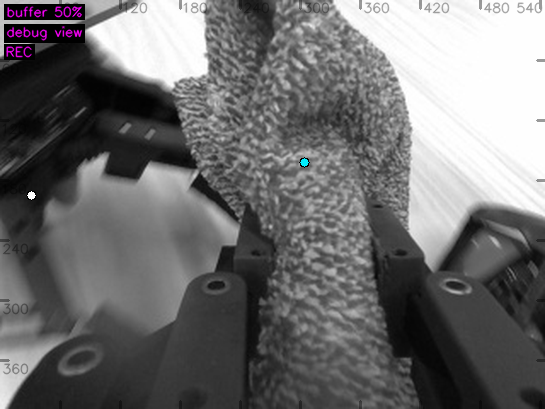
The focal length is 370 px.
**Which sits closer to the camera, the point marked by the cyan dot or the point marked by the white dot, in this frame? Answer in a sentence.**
Checking the point marked by the cyan dot against the point marked by the white dot, the one with less depth is the point marked by the cyan dot.

